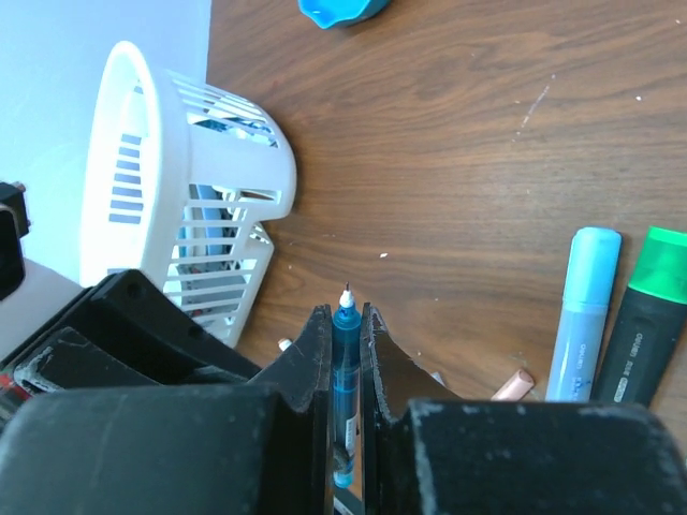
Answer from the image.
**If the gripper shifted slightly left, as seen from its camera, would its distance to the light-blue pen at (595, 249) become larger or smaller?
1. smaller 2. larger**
2. larger

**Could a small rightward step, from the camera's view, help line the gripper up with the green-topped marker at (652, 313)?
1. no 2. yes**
2. yes

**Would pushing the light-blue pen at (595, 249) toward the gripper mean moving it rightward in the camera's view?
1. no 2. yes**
1. no

